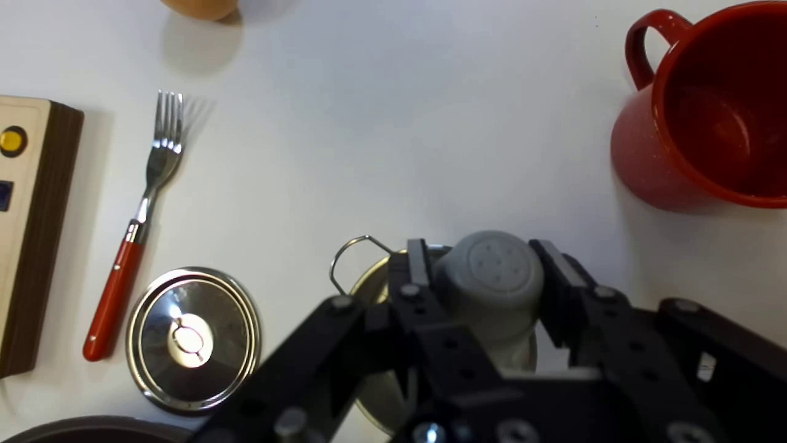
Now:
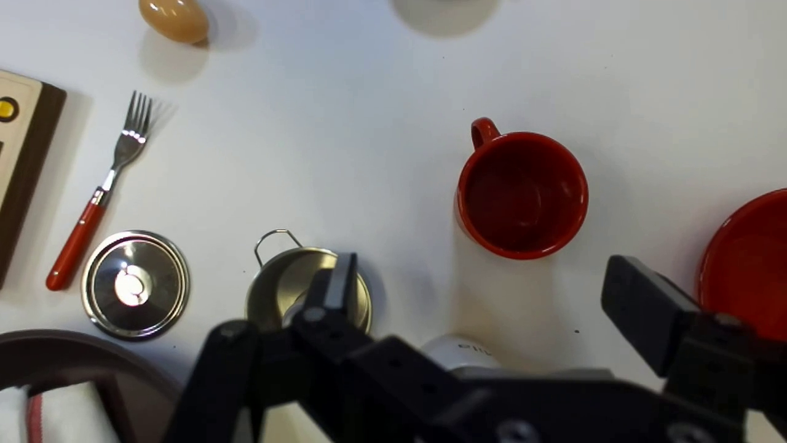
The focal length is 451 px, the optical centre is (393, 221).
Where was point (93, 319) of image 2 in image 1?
[146, 392]
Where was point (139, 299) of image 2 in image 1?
[199, 357]
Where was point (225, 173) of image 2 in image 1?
[285, 175]
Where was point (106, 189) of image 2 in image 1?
[141, 221]
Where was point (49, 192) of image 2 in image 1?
[77, 238]
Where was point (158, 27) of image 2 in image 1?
[176, 4]
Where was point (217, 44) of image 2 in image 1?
[252, 15]
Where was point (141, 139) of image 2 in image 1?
[176, 148]
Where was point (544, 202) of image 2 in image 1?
[752, 131]
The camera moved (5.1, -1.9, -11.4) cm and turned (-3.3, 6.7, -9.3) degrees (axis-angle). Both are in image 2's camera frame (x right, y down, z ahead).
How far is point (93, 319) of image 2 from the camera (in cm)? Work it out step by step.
Same point in image 1: (146, 392)
Lens distortion: small
Corrected for the turn = (146, 392) rotated by (3.3, -6.7, 9.3) degrees = (53, 326)
Disparity in x = 53 - 93 = -40 px
Pixels from centre = 53 - 393 = -340 px
Depth = (focal length · move right - pixels from centre · move ahead) / disparity = (451 · 5.1 - (-340) · (-11.4)) / (-40) = (2300.1 - 3876) / (-40) = -1575.9 / (-40) = 39.4 cm
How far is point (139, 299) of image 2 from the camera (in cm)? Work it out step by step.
Same point in image 1: (199, 357)
Lens distortion: small
Corrected for the turn = (199, 357) rotated by (3.3, -6.7, 9.3) degrees = (118, 298)
Disparity in x = 118 - 139 = -21 px
Pixels from centre = 118 - 393 = -275 px
Depth = (focal length · move right - pixels from centre · move ahead) / disparity = (451 · 5.1 - (-275) · (-11.4)) / (-21) = (2300.1 - 3135) / (-21) = -834.9 / (-21) = 39.8 cm
